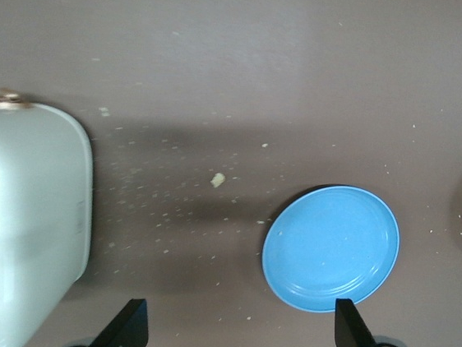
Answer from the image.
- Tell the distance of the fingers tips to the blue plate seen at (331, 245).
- Distance is 0.32 meters.
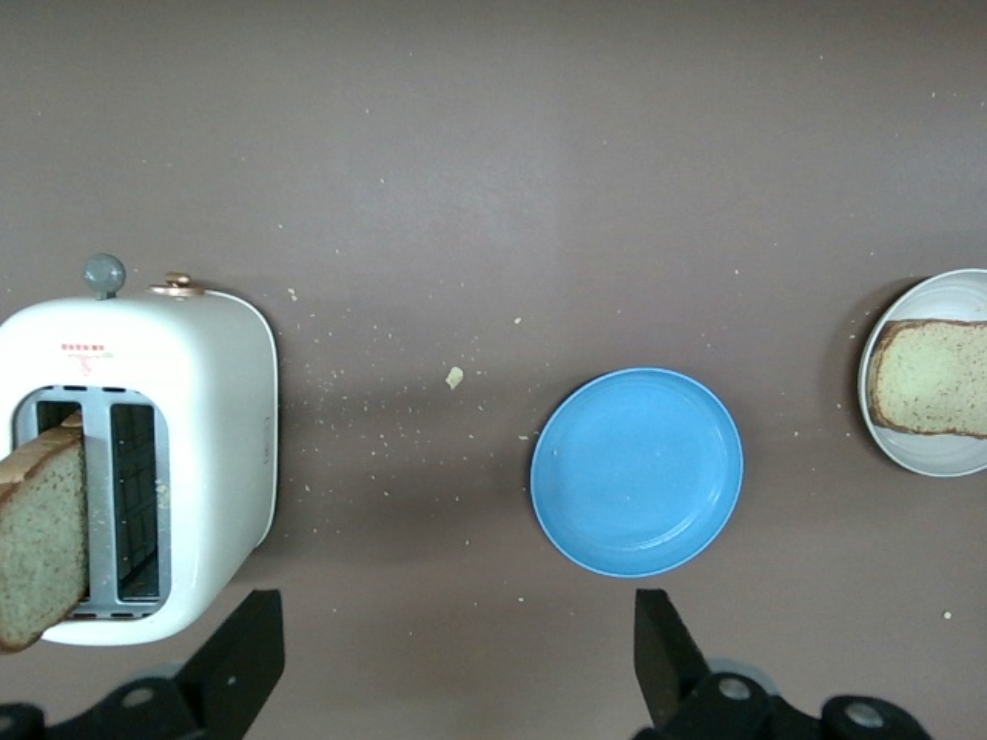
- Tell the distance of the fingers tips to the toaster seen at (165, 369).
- Distance is 0.28 meters.
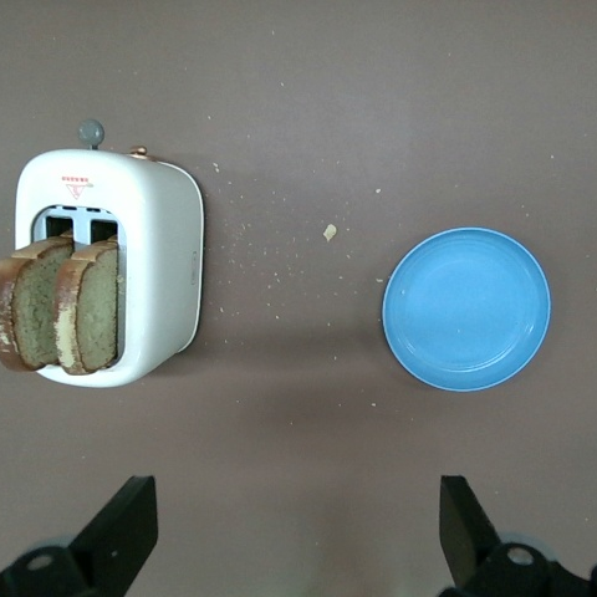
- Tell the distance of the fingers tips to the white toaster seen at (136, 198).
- Distance is 0.35 meters.
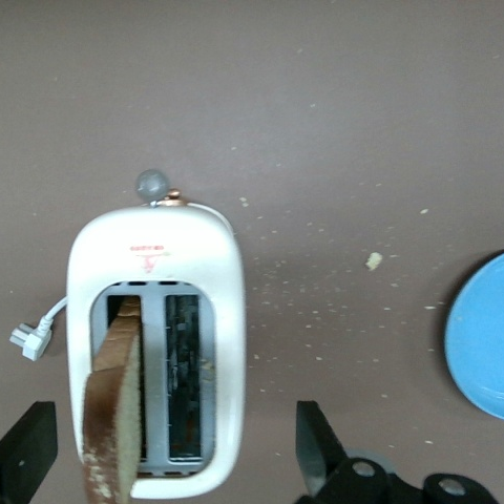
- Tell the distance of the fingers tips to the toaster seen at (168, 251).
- Distance is 0.13 meters.
